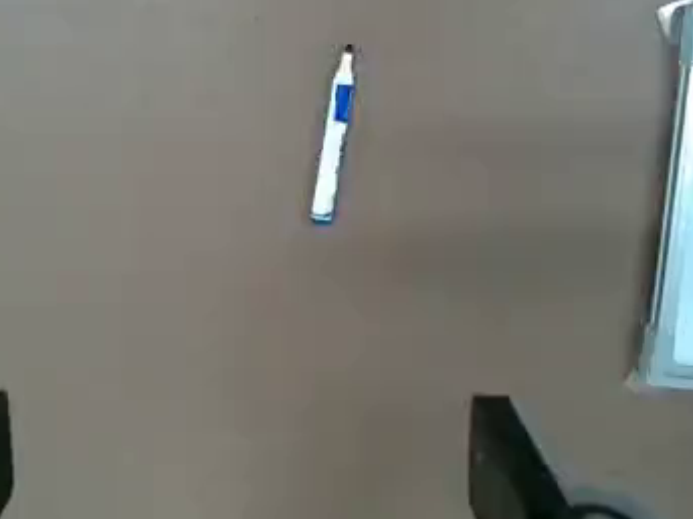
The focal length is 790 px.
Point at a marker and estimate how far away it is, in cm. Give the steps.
Position in the image: (330, 134)
Edges: (320, 223), (350, 44)
Apparent size = √((350 - 320)² + (223 - 44)²) = 181 px
Actual size ≈ 13.8 cm
Distance from the camera = focal length × actual size / apparent size = 790 × 13.8 / 181 = 60.2 cm
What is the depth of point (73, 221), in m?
0.608
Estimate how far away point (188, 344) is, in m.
0.620
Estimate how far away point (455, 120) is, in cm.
60.0
